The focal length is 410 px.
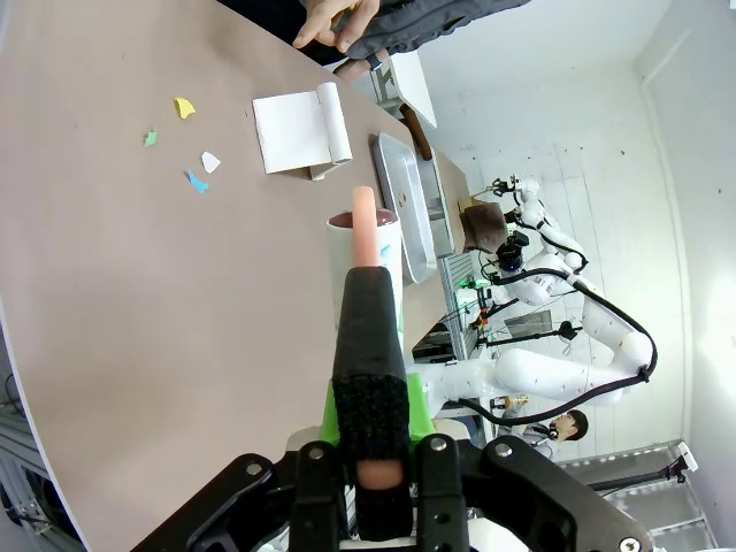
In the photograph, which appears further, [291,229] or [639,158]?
[639,158]

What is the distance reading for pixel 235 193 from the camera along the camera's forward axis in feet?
1.43

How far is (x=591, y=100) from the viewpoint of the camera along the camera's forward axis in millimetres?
3329

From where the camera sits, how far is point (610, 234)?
3.51 metres

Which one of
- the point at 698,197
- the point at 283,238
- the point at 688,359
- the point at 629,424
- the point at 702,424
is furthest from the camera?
the point at 629,424

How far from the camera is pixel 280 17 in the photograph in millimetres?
636

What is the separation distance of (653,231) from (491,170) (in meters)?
1.74

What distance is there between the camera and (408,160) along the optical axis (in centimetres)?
114.3

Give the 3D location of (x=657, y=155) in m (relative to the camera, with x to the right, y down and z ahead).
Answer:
(2.630, -1.325, 3.118)

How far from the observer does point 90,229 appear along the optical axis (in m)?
0.26

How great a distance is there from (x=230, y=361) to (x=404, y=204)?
2.506 ft

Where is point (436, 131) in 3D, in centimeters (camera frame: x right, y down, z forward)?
(64.1, -176.6, 416.4)

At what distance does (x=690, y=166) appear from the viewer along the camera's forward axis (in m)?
2.56

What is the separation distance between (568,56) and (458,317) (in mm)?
2773

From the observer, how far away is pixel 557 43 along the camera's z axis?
114.12 inches

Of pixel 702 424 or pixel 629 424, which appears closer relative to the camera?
pixel 702 424

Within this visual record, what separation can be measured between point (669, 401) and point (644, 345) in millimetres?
3444

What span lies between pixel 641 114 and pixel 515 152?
4.436 ft

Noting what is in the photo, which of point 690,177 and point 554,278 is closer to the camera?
point 554,278

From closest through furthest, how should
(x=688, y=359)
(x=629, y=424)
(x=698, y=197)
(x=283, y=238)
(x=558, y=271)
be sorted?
(x=283, y=238) → (x=558, y=271) → (x=698, y=197) → (x=688, y=359) → (x=629, y=424)

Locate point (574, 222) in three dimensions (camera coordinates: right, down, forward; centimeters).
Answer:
(192.1, -72.5, 367.8)

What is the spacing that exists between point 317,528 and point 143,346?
27.6 centimetres

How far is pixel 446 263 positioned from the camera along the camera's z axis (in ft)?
7.74
